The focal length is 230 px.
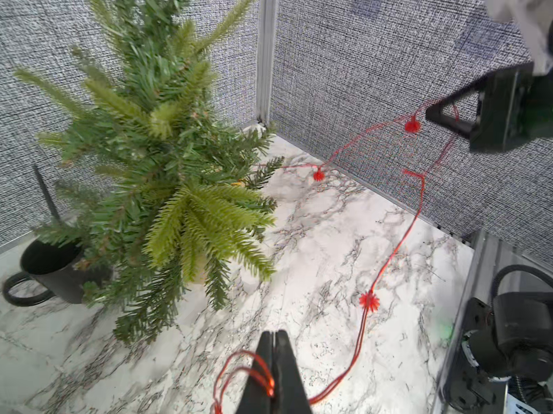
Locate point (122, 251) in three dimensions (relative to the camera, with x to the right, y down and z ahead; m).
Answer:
(-0.153, 0.042, 0.224)

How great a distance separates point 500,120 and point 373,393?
0.361 metres

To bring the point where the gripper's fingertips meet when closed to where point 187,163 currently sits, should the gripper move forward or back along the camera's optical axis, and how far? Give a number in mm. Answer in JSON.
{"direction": "forward", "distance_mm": 125}

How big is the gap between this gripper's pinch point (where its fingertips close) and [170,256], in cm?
15.9

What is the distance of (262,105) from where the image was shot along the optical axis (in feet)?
2.683

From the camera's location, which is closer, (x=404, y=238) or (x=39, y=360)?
(x=39, y=360)

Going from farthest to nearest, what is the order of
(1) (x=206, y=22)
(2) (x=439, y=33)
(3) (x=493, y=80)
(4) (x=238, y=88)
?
1. (4) (x=238, y=88)
2. (1) (x=206, y=22)
3. (2) (x=439, y=33)
4. (3) (x=493, y=80)

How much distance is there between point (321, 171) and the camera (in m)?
0.660

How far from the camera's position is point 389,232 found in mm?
549

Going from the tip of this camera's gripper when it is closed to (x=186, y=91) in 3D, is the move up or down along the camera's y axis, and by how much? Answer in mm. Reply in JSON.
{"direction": "up", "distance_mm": 142}

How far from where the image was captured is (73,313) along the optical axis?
35.9 centimetres

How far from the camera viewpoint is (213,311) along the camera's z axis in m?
0.388

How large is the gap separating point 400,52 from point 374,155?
235mm

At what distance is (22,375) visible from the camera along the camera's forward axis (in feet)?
0.997

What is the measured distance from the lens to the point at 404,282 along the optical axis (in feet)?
1.539

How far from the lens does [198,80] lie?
0.193m

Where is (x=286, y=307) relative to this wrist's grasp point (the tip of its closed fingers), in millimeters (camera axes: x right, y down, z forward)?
(20, 117, 315)

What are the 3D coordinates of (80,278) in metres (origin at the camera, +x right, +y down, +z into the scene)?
(-0.299, 0.102, 0.338)

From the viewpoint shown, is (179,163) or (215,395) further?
(215,395)

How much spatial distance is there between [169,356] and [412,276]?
46.8 centimetres

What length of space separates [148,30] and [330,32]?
21.13 inches

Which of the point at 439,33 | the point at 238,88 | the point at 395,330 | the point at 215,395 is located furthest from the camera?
the point at 238,88

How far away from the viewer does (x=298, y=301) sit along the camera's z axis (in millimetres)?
418

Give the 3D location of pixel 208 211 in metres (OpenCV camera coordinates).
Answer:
(-0.064, 0.005, 0.217)

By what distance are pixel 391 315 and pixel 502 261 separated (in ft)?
1.064

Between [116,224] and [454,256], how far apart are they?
632 mm
